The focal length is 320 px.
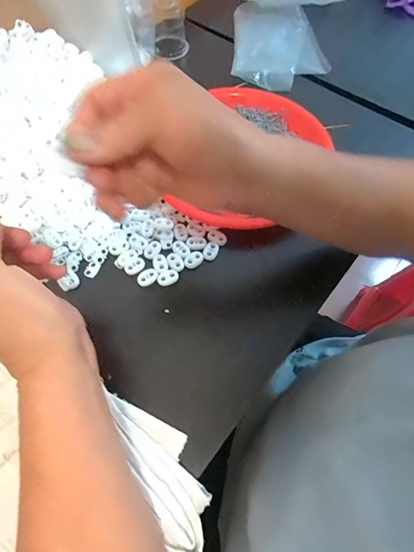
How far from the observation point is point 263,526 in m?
0.234

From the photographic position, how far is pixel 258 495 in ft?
0.867

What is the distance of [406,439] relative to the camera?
0.195 m

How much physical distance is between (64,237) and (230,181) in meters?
0.225

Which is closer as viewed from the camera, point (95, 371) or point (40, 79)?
point (95, 371)

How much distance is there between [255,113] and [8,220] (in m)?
0.341

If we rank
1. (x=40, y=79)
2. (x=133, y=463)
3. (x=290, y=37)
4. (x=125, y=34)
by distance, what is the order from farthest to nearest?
(x=290, y=37) → (x=40, y=79) → (x=125, y=34) → (x=133, y=463)

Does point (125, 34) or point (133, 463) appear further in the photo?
point (125, 34)

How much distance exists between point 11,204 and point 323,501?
394 mm

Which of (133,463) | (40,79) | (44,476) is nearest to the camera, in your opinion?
(44,476)

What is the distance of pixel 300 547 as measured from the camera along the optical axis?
0.651ft

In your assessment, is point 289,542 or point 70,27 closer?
point 289,542

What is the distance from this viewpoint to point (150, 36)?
1.407ft

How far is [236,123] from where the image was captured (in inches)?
7.63

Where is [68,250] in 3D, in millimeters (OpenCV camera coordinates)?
(-152, -28, 350)

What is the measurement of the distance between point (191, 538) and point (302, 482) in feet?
0.321

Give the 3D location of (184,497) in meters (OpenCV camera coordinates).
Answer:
(-0.018, 0.174, 0.252)

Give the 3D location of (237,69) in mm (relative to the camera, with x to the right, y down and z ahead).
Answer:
(47, -314, 487)

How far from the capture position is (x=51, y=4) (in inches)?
14.50

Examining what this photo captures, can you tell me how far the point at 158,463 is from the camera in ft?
0.840

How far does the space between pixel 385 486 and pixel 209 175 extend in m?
0.216

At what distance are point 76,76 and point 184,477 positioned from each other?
0.450m

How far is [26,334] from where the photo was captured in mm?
187
